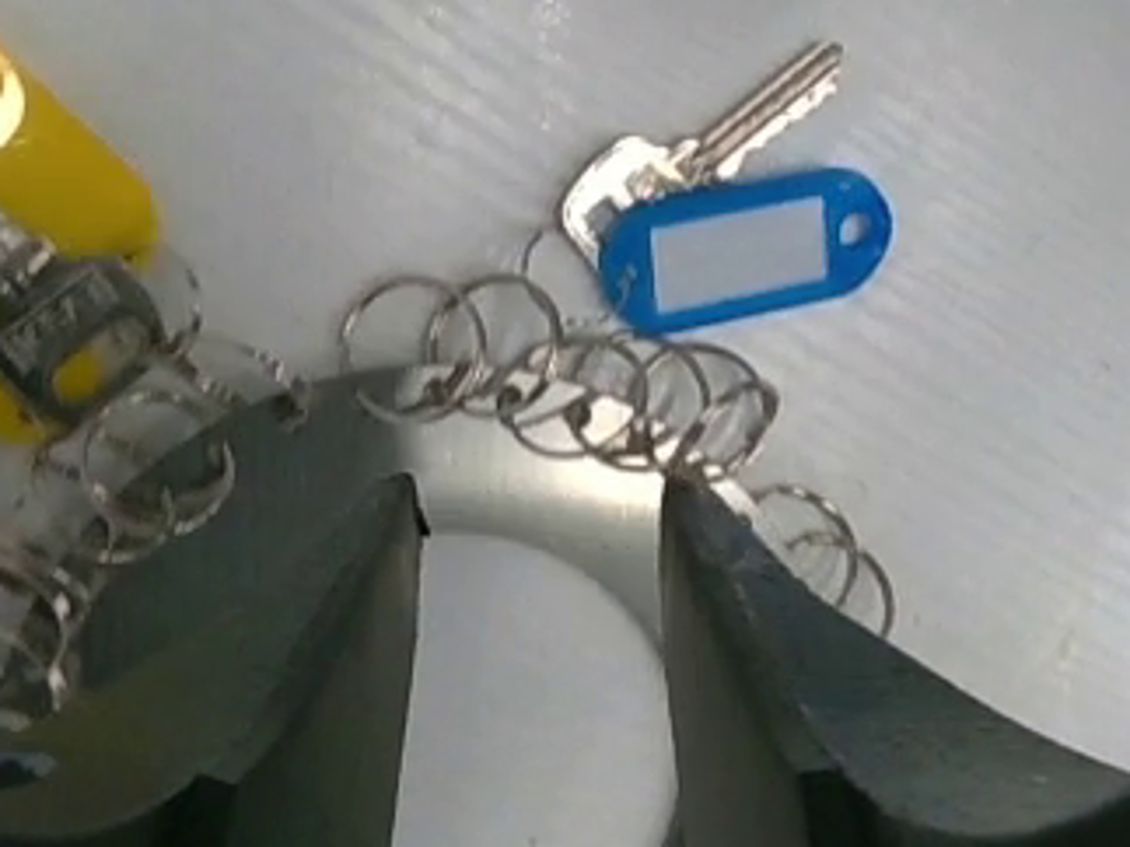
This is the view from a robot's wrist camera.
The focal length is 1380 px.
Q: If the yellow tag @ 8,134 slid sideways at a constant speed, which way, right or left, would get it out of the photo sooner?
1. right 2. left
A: 2.
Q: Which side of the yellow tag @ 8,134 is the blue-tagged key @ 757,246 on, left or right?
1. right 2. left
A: 1.
